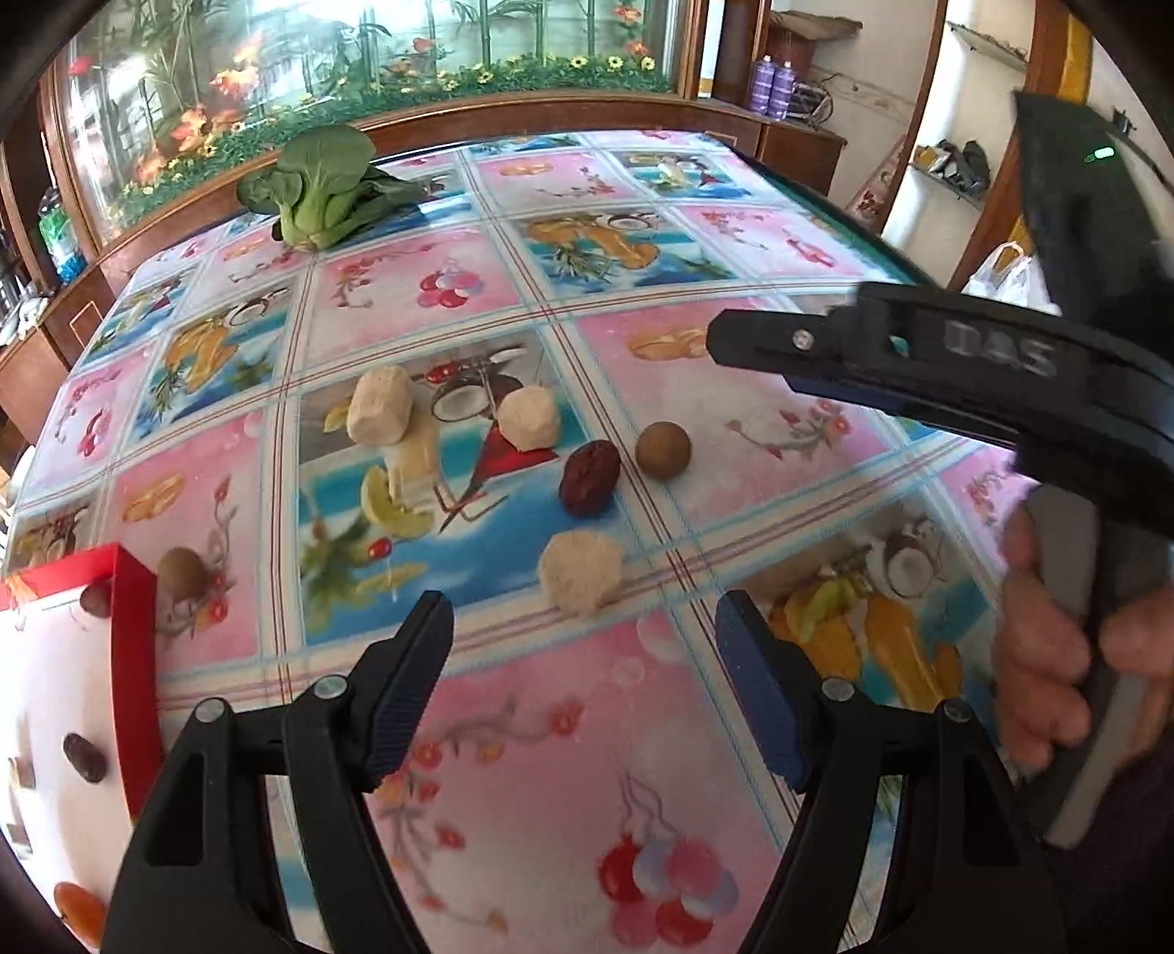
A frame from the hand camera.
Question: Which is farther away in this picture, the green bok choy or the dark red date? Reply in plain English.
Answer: Farther: the green bok choy

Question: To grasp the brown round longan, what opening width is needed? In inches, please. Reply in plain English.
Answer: Something like 0.8in.

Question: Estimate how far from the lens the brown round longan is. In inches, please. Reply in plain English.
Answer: 6.3in from the camera.

